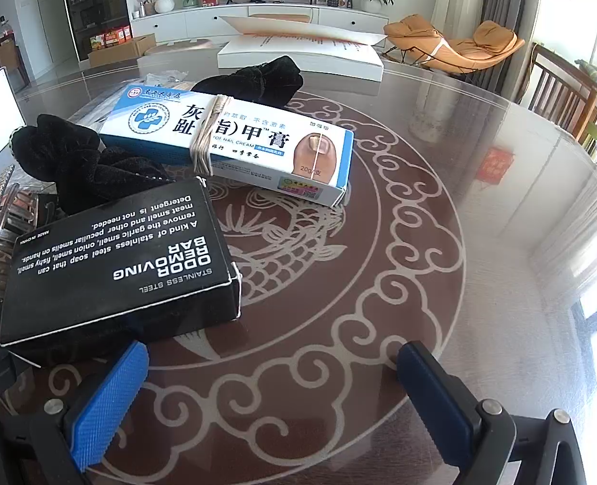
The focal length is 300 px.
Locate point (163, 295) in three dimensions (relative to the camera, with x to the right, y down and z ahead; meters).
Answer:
(-0.044, 0.017, 0.088)

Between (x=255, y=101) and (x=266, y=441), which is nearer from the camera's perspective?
(x=266, y=441)

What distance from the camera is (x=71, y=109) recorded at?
26.6 centimetres

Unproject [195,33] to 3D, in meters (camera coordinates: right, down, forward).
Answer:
(-0.908, -2.000, 2.142)

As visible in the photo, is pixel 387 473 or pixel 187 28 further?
pixel 187 28

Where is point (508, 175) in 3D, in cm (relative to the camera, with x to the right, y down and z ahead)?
(19.7, -6.4, 22.0)

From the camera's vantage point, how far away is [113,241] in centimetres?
9.9

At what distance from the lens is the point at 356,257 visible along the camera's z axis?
0.482 feet

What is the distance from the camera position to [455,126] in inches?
10.50

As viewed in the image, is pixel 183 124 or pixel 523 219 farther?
pixel 523 219

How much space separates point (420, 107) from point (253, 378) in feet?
1.018

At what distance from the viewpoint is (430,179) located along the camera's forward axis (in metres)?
0.196

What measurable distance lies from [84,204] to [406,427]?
173mm

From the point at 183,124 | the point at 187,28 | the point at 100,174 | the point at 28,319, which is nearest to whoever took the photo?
the point at 28,319

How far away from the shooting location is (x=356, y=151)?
0.682 ft

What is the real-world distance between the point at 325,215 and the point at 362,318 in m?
0.063

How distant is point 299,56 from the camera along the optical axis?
309 millimetres

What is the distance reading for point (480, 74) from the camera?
177.1cm

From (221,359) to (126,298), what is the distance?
0.046 m

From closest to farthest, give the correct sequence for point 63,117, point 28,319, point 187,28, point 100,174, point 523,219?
point 28,319 < point 100,174 < point 523,219 < point 63,117 < point 187,28

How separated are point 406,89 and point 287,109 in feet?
0.588

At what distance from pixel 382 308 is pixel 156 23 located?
10.443 feet

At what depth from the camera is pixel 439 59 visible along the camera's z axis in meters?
1.416
